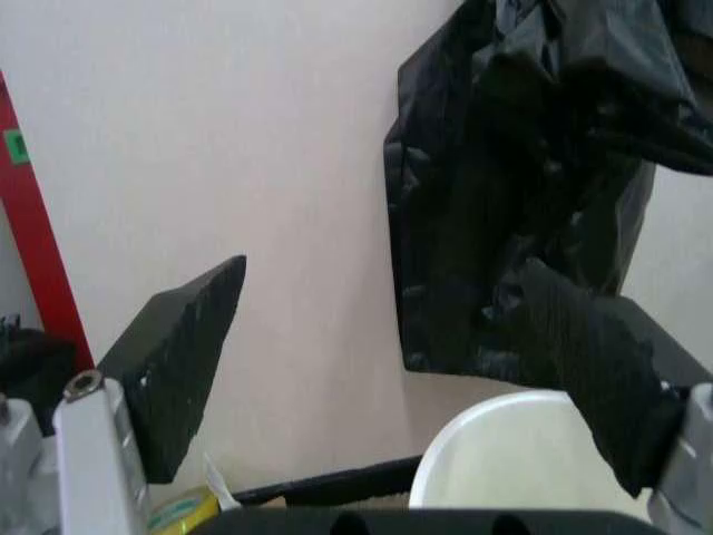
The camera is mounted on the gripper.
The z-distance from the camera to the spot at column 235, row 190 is 479 mm.
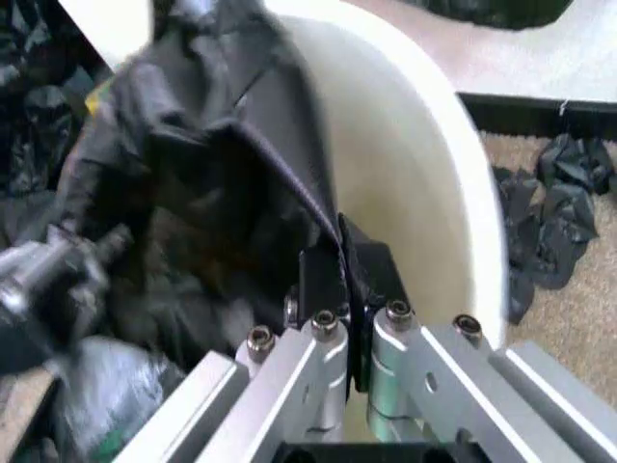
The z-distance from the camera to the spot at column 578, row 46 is 344 mm.
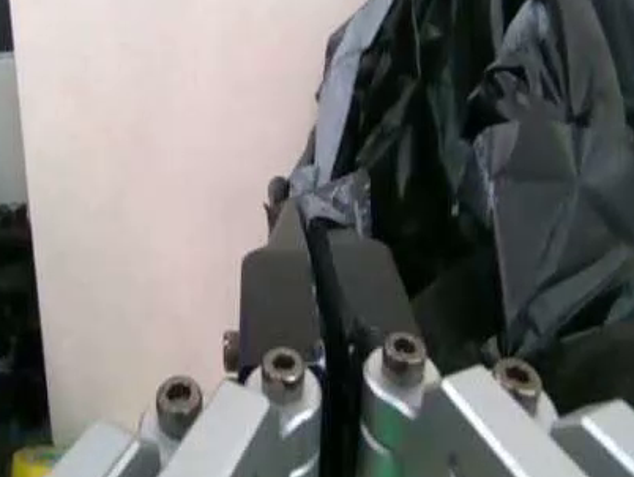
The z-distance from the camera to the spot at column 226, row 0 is 510 mm.
